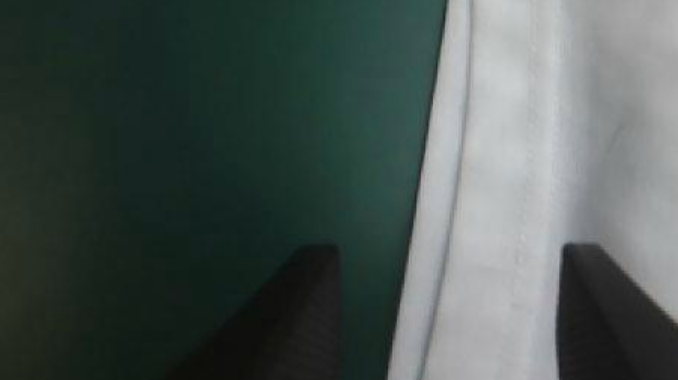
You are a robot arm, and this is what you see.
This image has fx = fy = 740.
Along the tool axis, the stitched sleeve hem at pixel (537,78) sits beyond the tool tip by 71mm.
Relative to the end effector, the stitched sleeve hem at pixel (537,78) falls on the right.
